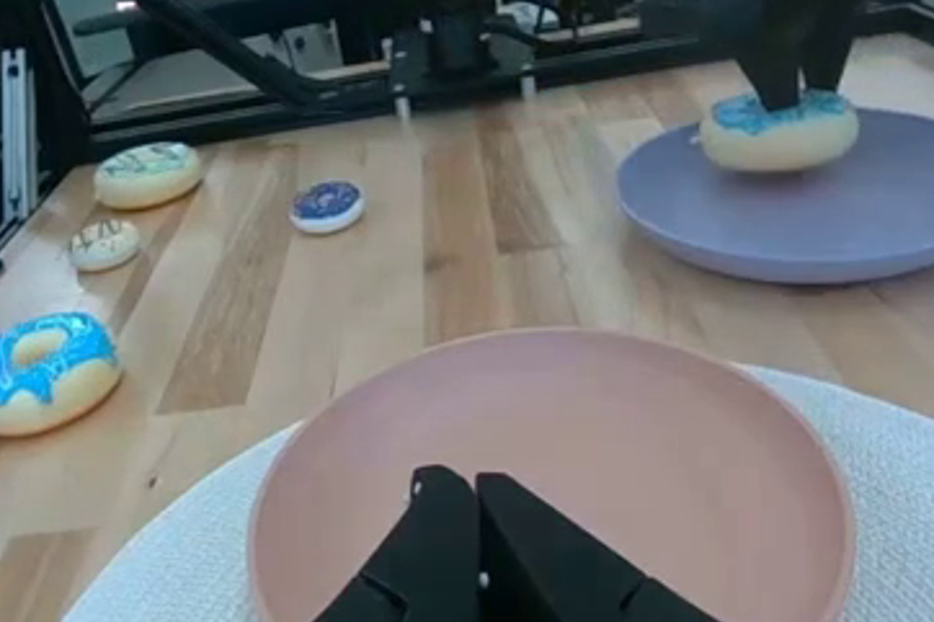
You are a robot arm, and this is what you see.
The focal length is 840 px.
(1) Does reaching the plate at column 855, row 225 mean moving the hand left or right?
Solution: Right
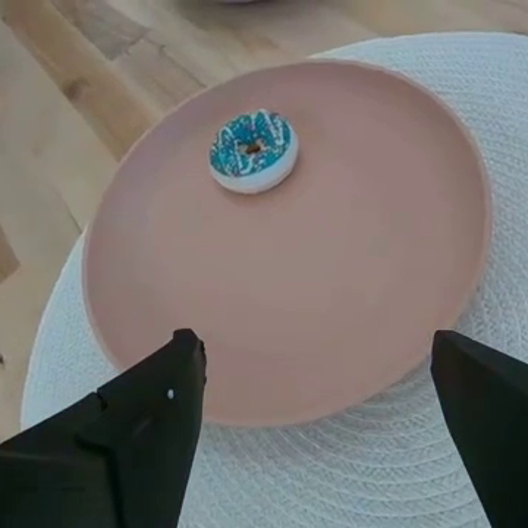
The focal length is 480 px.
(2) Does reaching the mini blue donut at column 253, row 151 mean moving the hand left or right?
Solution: Left
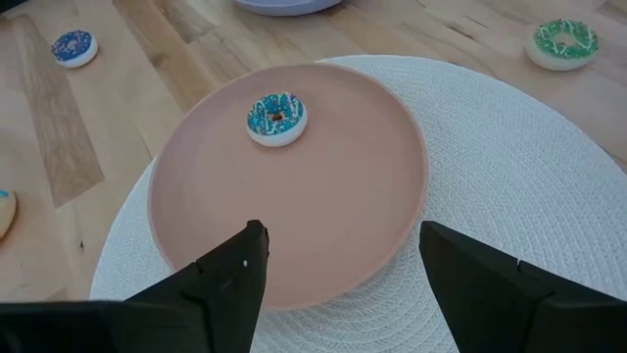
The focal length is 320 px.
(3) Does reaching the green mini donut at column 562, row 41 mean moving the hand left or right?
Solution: Right
